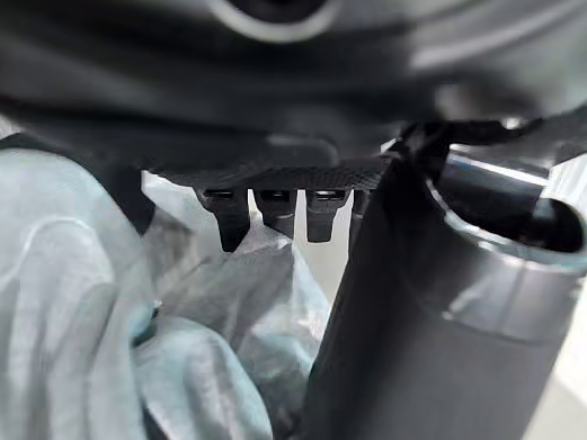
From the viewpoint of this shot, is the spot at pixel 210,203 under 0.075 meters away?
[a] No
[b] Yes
a
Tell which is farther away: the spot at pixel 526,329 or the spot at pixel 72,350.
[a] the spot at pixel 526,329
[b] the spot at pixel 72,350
b
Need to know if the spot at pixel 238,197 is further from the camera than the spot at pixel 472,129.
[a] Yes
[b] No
a
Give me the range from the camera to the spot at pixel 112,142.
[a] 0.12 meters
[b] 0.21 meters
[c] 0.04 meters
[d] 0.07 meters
d
